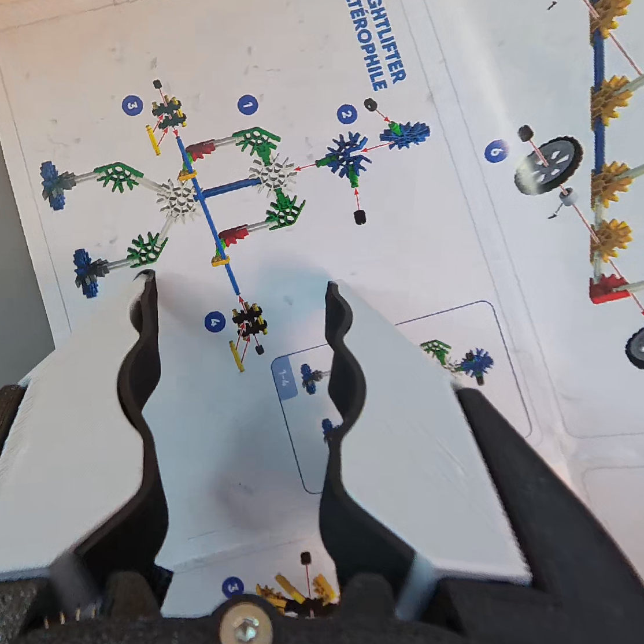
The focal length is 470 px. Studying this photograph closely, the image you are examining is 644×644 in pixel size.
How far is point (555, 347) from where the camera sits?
0.17 m

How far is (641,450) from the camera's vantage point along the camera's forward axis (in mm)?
159

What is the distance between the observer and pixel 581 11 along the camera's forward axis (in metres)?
0.17

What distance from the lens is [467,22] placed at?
0.17 meters

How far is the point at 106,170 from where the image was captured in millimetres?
148

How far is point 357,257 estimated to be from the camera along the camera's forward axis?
0.16 m

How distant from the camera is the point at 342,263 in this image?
0.16m

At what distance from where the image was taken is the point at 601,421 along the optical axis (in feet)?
0.54

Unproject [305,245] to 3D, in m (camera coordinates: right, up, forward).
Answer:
(-0.008, 0.025, 0.158)

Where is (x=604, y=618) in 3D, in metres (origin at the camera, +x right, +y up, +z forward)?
(0.033, -0.037, 0.063)

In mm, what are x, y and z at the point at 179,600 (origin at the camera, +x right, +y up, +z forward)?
(-47, -89, 140)

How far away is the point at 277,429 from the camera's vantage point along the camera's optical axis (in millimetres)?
151
